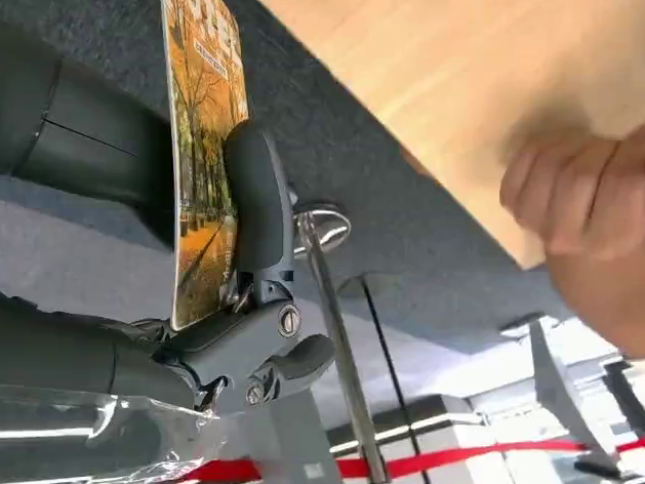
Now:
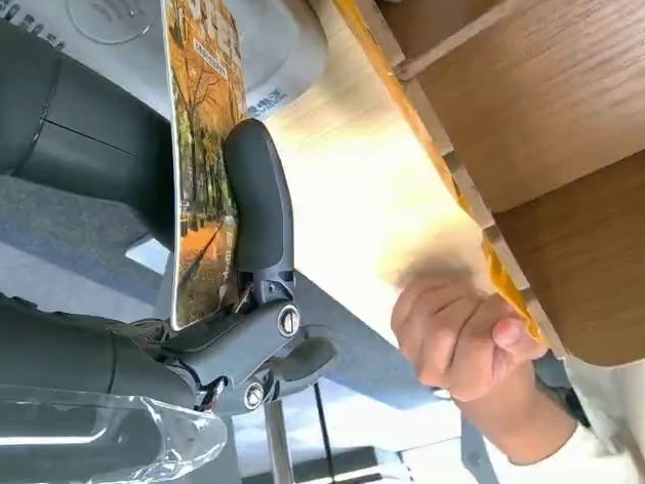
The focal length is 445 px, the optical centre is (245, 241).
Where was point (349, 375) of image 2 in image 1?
[411, 322]
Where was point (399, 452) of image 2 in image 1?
[467, 398]
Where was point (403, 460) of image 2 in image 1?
[472, 406]
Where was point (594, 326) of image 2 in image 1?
out of view
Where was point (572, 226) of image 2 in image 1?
out of view
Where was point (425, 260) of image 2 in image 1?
[536, 116]
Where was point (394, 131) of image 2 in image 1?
out of view
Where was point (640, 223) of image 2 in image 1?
out of view
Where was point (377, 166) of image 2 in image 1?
out of view
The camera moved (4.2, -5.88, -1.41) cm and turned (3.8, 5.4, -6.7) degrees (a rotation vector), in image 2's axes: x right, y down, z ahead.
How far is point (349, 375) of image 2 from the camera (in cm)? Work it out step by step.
Same point in image 1: (411, 322)
Lens distortion: small
Corrected for the turn = (411, 322) rotated by (-3.8, -5.4, 6.7) degrees = (355, 366)
Disparity in y = 366 - 375 = -9 px, too small to triangulate
Depth by eye ≈ 290.5 cm
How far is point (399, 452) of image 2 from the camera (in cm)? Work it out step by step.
Same point in image 1: (467, 398)
Lens distortion: small
Corrected for the turn = (467, 398) rotated by (-3.8, -5.4, 6.7) degrees = (401, 447)
Disparity in y = 447 - 452 = -5 px, too small to triangulate
Depth by eye ≈ 504.3 cm
